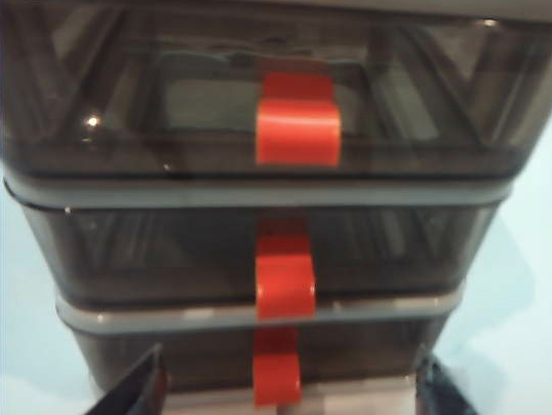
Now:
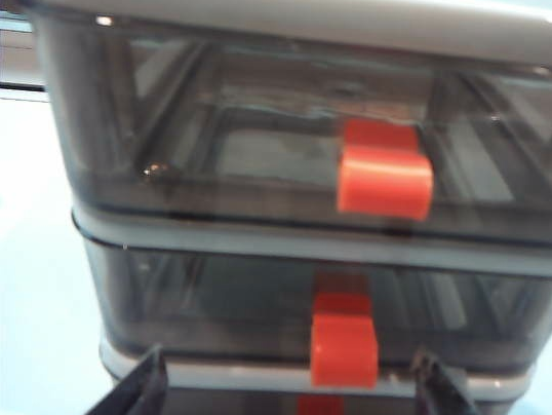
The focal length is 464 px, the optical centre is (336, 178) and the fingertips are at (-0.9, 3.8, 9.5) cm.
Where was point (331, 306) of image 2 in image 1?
[271, 248]
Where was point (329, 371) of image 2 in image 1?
[272, 307]
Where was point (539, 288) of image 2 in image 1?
[463, 215]
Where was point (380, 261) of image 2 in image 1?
[310, 204]
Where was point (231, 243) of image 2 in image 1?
[167, 199]
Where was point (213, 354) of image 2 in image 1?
[166, 301]
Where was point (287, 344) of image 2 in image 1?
[236, 285]
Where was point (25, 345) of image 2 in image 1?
out of view
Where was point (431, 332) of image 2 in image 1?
[374, 261]
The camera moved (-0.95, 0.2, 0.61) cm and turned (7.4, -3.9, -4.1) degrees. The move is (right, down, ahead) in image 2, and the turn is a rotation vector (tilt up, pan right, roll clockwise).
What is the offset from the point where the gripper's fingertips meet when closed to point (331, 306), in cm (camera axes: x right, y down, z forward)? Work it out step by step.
Match in image 1: (271, 248)
Lens distortion: small
Corrected for the turn = (271, 248) rotated by (-7.4, 3.9, 4.1) degrees = (295, 306)
Disparity in x = 295 - 331 = -36 px
Pixels from centre = 295 - 336 = -41 px
Depth = (focal length * move right - pixels from centre * move ahead) / disparity = (464 * (-0.95) - (-41) * 0.61) / (-36) = (-440.8 - (-25.01)) / (-36) = -415.79 / (-36) = 11.5 cm
Right of the camera = (x - centre x) * depth / focal length = (331 - 336) * 11.5 / 464 = -0.1 cm
Down from the camera = (y - centre y) * depth / focal length = (306 - 178) * 11.5 / 464 = 3.2 cm
Offset = (right, down, depth) - fingertips = (-0.1, 3.2, 11.5) - (-0.9, 3.8, 9.5) = (0.8, -0.6, 2.0) cm
If I closed now, would that point be between the fingertips? no
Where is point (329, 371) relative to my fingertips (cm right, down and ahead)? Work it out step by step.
Match in image 1: (272, 307)
Lens distortion: small
Corrected for the turn = (272, 307) rotated by (-7.4, 3.9, 4.1) degrees = (290, 369)
Disparity in x = 290 - 329 = -39 px
Pixels from centre = 290 - 336 = -46 px
Depth = (focal length * move right - pixels from centre * move ahead) / disparity = (464 * (-0.95) - (-46) * 0.61) / (-39) = (-440.8 - (-28.06)) / (-39) = -412.74 / (-39) = 10.6 cm
Right of the camera = (x - centre x) * depth / focal length = (329 - 336) * 10.6 / 464 = -0.2 cm
Down from the camera = (y - centre y) * depth / focal length = (371 - 178) * 10.6 / 464 = 4.4 cm
Offset = (right, down, depth) - fingertips = (-0.2, 4.4, 10.6) - (-0.9, 3.8, 9.5) = (0.7, 0.6, 1.1) cm
If I closed now, would that point be between the fingertips? maybe
